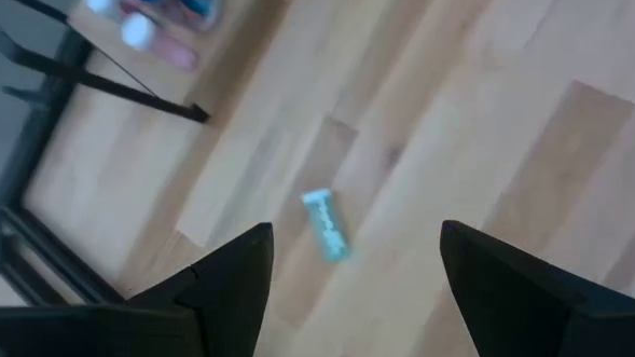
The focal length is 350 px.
Q: Any idea how far the fallen teal bottle at (327, 227) is from the spot at (202, 238)?
A: Roughly 14.4 cm.
Q: Quick one: depth of the fallen teal bottle at (327, 227)?
A: That's 31.6 cm.
Q: I'm wondering how far the spot at (511, 229) is from the spot at (447, 23).
A: Around 18.6 cm, point to point.
Q: Guess how far the spot at (447, 23) is from the lens.
A: Somewhere near 30.6 cm.
